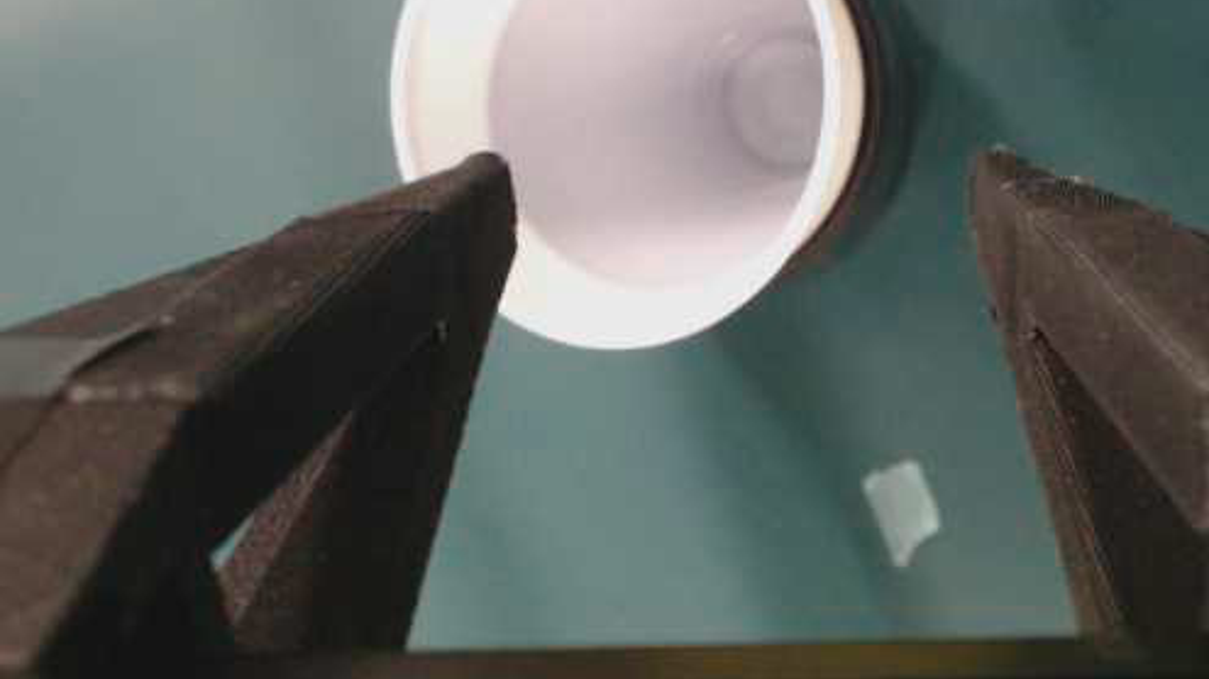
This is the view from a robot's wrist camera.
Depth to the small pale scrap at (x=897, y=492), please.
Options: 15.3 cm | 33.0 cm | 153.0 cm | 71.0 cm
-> 33.0 cm
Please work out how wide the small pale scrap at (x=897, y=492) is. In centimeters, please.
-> 1.3 cm
